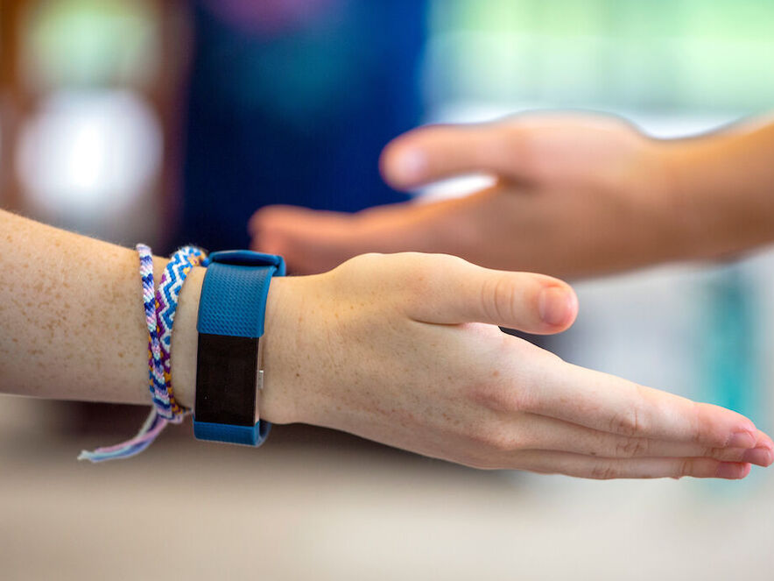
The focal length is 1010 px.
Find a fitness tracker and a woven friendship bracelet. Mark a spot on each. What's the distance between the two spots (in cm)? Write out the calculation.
Fitness tracker: at (231, 346), depth: about 31.7 cm
Woven friendship bracelet: at (157, 349), depth: about 32.5 cm
Gap in the image plane: about 2.6 cm
Depth gap = 32.5 - 31.7 = 0.8 cm
Total distance = sqrt(gap in the image plane^2 + depth gap^2) = sqrt(2.6^2 + 0.8^2) = 2.7 cm
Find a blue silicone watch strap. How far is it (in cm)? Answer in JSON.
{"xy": [235, 318], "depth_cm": 31.5}
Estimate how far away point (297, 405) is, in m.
0.329
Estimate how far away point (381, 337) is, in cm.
30.7
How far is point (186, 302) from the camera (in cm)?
32.7
